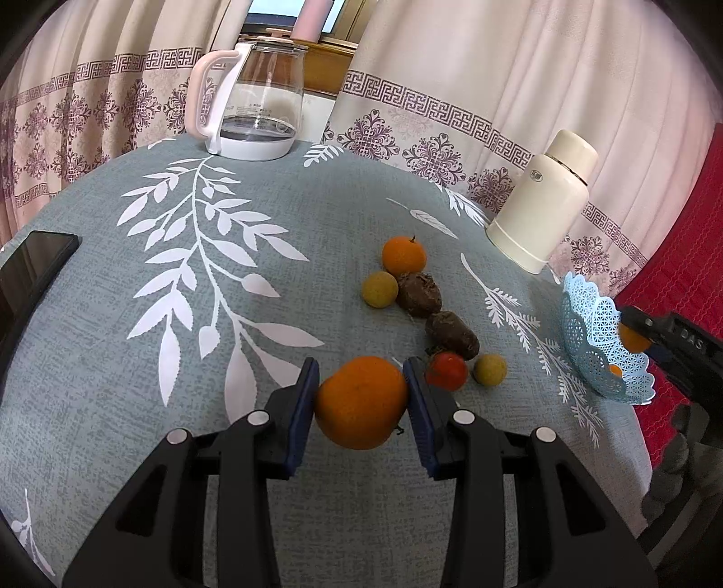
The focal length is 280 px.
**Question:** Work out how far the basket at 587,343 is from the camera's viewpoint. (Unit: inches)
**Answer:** 8.1

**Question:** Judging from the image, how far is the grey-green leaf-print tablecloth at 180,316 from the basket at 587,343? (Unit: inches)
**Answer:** 13.5

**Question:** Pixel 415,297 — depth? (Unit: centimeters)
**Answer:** 21.1

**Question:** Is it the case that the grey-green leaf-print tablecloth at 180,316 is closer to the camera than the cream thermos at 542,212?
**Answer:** yep

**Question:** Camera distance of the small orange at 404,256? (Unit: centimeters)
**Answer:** 23.5

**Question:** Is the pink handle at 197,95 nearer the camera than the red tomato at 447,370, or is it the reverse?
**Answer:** red tomato

